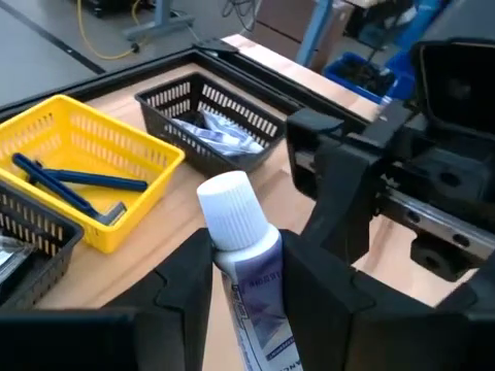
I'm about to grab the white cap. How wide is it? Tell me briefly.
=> About 1.6 cm, judging by the image.
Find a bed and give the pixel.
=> I can't tell, because I don't see any bed.
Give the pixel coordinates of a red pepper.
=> This photo doesn't show any red pepper.
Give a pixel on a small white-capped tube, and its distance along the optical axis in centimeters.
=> (245,262), 9.0 cm
